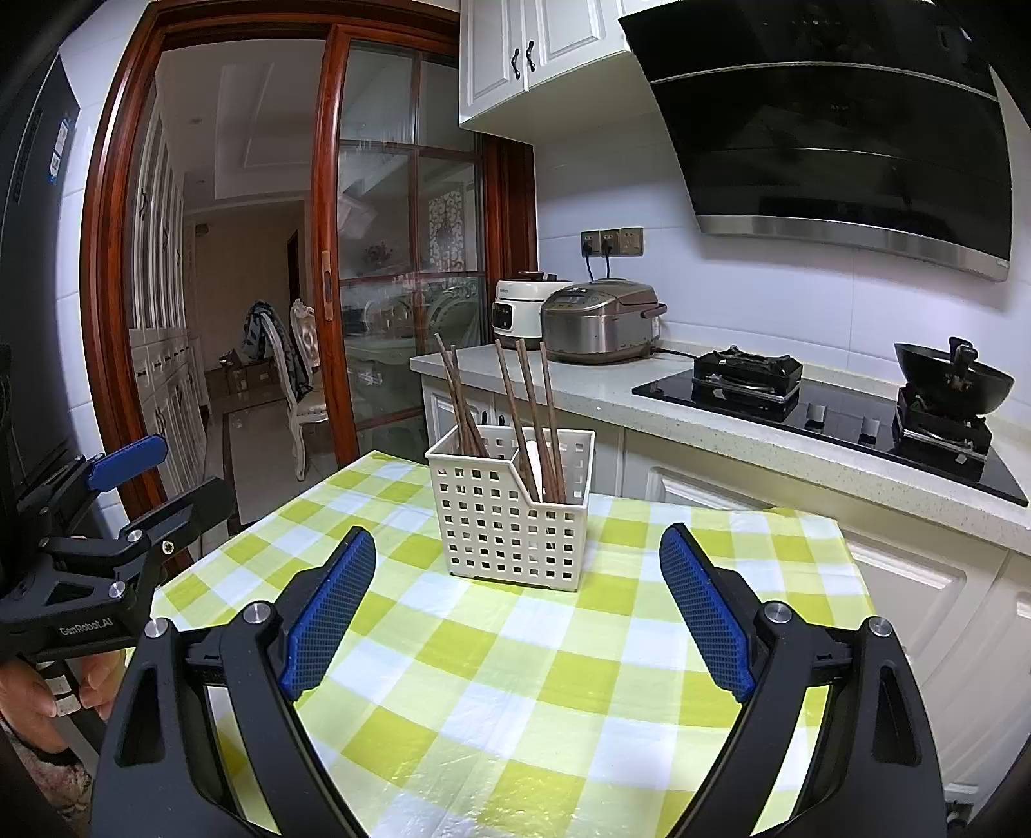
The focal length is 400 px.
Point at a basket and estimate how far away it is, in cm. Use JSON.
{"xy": [495, 534], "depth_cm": 37.3}
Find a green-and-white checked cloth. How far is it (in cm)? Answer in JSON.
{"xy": [467, 708], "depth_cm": 25.2}
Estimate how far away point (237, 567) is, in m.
0.39
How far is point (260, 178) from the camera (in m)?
3.08
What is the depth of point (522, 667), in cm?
29.3
